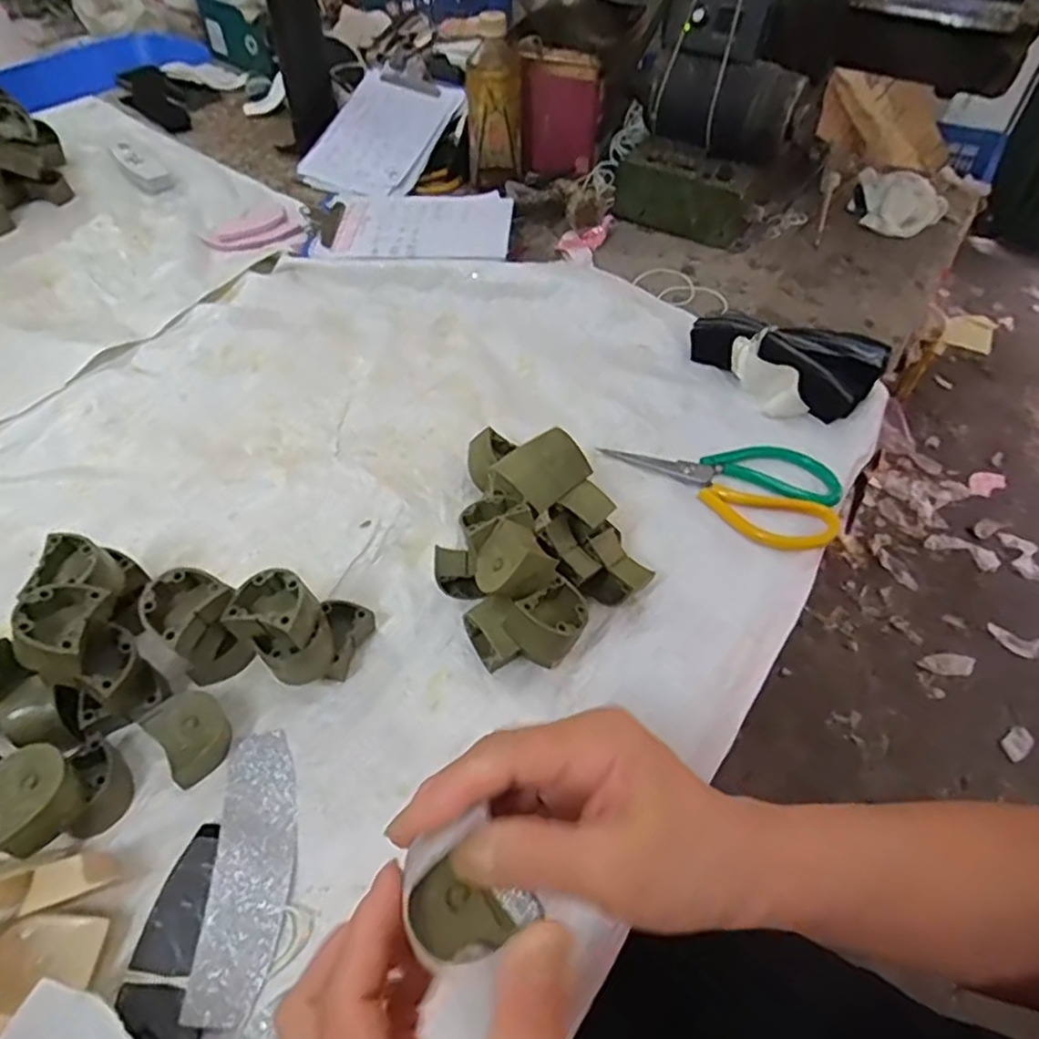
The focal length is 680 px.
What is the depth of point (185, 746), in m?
0.400
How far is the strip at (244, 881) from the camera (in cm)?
37.8
